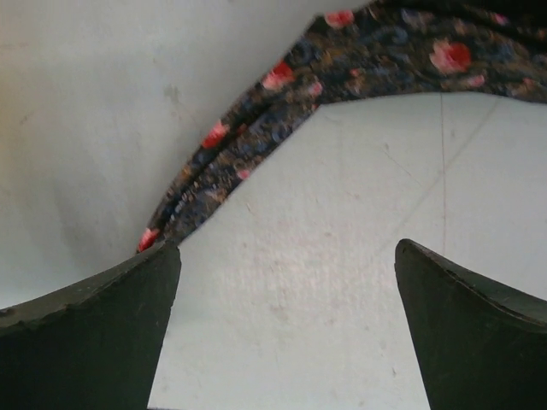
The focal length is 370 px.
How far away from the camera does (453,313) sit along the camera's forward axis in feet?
0.313

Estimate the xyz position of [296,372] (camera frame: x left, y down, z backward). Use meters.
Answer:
(-0.018, 0.132, -0.287)

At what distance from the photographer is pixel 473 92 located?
0.206 meters

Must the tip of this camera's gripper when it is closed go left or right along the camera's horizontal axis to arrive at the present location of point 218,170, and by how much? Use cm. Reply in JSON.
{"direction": "left", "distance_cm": 4.0}

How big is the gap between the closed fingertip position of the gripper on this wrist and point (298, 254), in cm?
11.2

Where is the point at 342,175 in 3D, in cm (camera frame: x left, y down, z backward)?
(-4.5, -1.9, -23.7)

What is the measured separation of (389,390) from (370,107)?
20.8 cm

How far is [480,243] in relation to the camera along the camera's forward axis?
9.00 inches

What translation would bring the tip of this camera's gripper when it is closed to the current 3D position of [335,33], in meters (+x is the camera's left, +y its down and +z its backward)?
(-0.024, -0.098, -0.021)

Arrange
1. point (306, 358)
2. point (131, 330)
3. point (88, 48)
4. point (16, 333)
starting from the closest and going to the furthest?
point (16, 333) < point (131, 330) < point (88, 48) < point (306, 358)

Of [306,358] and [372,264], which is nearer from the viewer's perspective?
[372,264]

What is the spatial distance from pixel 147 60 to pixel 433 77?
0.179 meters

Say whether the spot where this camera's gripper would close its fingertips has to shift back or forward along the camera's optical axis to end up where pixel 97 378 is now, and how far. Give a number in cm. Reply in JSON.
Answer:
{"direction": "back", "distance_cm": 6.1}

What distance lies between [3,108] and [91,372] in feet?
0.905

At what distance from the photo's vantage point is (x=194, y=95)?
0.805ft

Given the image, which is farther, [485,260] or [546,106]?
[485,260]

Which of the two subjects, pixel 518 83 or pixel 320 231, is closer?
pixel 518 83

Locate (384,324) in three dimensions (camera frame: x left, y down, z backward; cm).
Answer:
(-7.9, 8.5, -25.9)

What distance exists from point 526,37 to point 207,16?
17.4 centimetres

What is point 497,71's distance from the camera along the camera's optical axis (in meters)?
0.173

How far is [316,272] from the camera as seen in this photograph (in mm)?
260

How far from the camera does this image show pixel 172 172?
0.264 m

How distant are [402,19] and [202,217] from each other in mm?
170

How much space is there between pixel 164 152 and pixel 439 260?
0.203 m

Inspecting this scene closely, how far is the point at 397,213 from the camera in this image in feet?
0.773

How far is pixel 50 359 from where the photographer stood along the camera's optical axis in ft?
0.236

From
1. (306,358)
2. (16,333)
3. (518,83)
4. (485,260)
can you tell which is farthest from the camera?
(306,358)
